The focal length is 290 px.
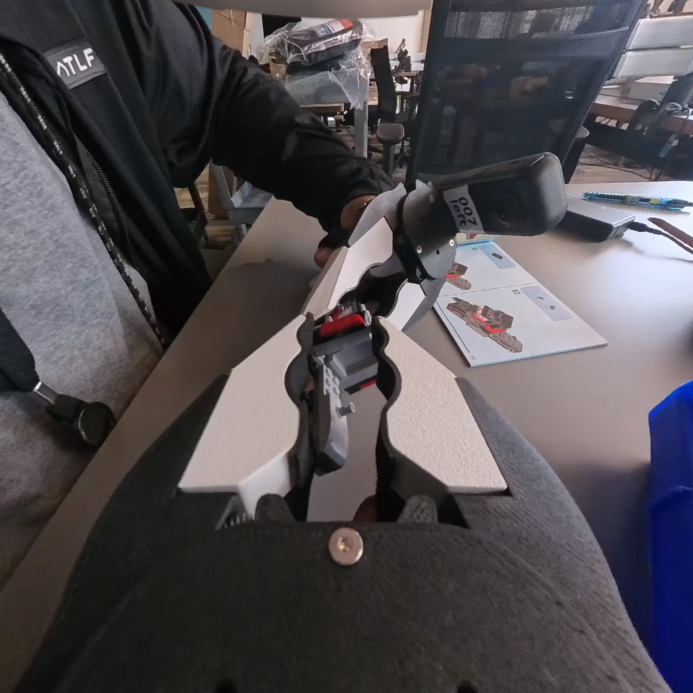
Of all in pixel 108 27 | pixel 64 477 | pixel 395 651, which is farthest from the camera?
pixel 108 27

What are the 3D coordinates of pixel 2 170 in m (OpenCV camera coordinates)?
(-0.198, -0.101, 0.168)

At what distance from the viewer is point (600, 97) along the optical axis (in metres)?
1.198

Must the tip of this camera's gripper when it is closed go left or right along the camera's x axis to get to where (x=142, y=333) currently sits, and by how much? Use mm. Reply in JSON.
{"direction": "left", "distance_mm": 196}

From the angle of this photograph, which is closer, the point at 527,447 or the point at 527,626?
the point at 527,626

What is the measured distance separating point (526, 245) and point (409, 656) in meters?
0.439

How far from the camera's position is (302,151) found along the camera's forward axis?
31.2cm

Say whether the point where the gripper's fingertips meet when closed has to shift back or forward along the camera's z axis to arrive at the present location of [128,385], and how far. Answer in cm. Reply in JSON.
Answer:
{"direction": "forward", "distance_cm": 9.6}

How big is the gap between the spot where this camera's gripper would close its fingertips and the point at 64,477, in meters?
0.218

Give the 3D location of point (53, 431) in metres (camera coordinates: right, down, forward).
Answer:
(-0.194, 0.056, 0.193)

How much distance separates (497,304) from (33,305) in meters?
0.369

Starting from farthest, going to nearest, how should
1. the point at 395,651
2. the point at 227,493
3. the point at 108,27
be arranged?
the point at 108,27, the point at 227,493, the point at 395,651

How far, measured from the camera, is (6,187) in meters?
0.169

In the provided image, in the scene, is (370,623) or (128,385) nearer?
(370,623)

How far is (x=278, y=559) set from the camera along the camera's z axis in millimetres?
49

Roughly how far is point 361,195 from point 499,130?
0.840m

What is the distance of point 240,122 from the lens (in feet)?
1.064

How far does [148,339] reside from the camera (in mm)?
289

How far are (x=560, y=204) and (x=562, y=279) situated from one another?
186mm

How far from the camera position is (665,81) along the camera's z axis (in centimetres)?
102.7

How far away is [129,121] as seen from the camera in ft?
0.846

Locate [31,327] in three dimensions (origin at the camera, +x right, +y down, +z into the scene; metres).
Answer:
(-0.200, -0.012, 0.185)

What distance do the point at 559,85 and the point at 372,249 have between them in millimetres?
936

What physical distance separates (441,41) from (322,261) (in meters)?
0.832

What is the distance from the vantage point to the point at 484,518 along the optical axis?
59 mm

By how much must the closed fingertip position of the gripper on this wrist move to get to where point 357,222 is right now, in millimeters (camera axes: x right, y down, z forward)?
(9, -70, 44)

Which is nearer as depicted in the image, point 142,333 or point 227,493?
point 227,493
